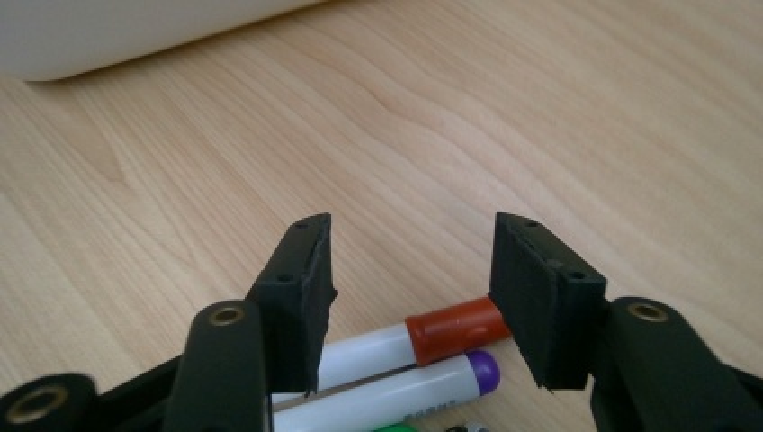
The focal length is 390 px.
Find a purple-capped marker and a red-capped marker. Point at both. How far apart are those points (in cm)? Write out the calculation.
Purple-capped marker: at (423, 389), depth ≈ 13.0 cm
Red-capped marker: at (454, 324), depth ≈ 13.6 cm
Offset across the image ≈ 2.3 cm
Depth offset = 13.6 - 13.0 = 0.6 cm
Distance = √(offset across the image² + depth offset²) = √(2.3² + 0.6²) = 2.4 cm
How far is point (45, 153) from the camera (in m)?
0.173
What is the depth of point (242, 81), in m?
0.185
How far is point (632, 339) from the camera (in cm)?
6.0
